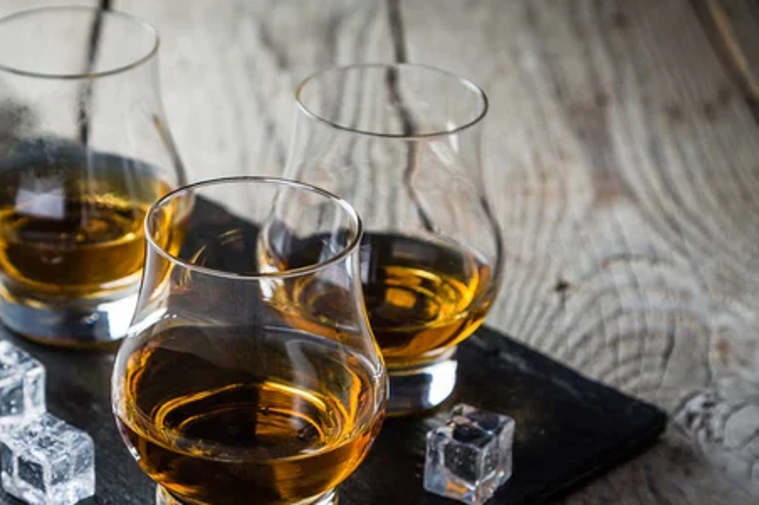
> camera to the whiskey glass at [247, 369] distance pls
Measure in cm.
about 67.6 cm
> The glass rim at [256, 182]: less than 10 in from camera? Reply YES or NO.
NO
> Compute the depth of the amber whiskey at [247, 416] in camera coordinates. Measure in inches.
about 26.5 in
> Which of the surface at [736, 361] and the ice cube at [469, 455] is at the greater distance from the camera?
the surface at [736, 361]
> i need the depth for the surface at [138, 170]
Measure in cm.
about 79.9 cm
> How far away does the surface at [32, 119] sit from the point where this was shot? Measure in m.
about 0.791 m
